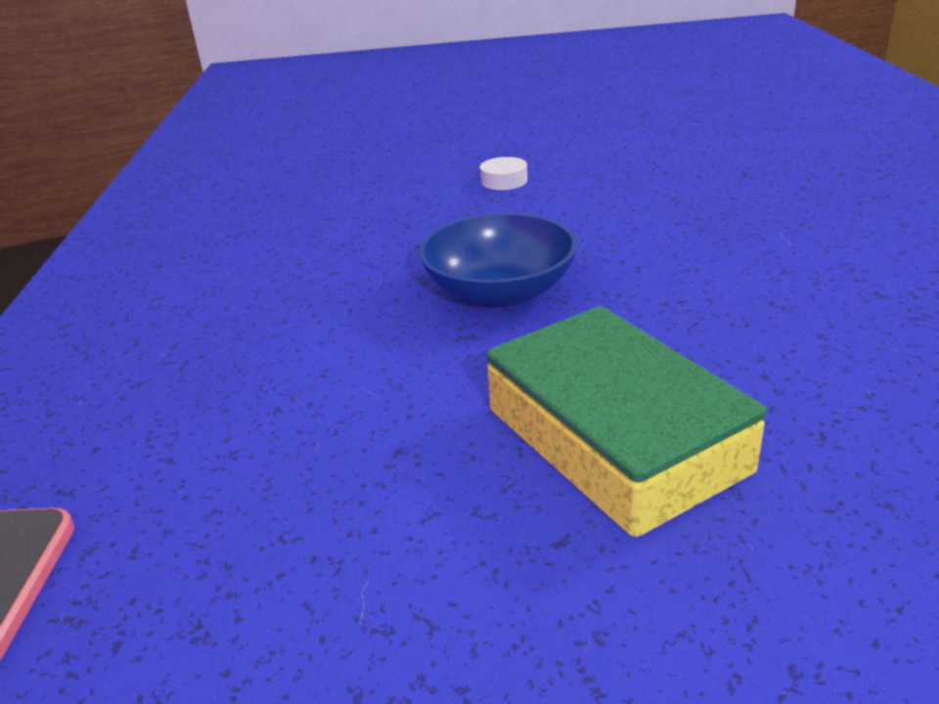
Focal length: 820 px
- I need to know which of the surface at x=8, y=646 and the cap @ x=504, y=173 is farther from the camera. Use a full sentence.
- Of the pair the surface at x=8, y=646 and the cap @ x=504, y=173, the one farther out is the cap @ x=504, y=173.
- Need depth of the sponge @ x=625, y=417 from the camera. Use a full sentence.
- Measured from the camera, the sponge @ x=625, y=417 is 317 millimetres away.
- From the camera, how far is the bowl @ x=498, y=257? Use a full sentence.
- The distance from the camera to the bowl @ x=498, y=257 is 501 millimetres.
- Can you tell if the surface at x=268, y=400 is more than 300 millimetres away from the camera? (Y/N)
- Y
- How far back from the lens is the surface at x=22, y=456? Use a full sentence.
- The surface at x=22, y=456 is at a depth of 378 millimetres.
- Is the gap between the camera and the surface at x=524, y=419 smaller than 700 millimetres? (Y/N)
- Y
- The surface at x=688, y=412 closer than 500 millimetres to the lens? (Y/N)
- Y
